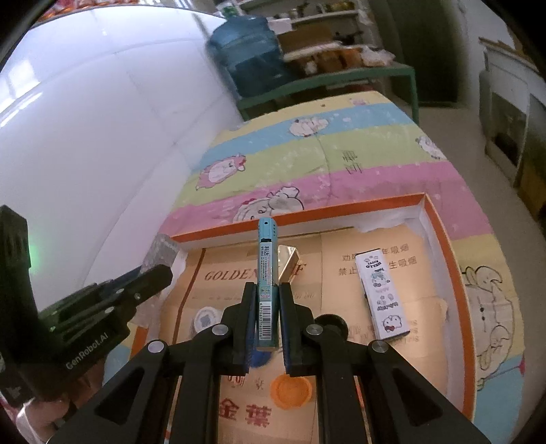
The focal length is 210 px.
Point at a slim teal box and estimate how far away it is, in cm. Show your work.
Location: (267, 270)
Edge pixels: (257, 285), (278, 285)
Span in pixels = 278 - 257 = 21 px
True span ~ 1.1 cm
Distance from the camera = focal length * true span / span in pixels = 210 * 1.1 / 21 = 11.0 cm
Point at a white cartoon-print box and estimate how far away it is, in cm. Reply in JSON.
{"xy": [381, 294], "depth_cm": 13.8}
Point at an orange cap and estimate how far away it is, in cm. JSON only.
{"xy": [291, 391], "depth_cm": 12.2}
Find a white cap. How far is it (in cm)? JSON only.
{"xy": [205, 321], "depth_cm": 17.5}
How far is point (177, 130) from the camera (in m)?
0.449
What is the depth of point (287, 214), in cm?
20.4
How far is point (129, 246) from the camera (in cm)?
30.5
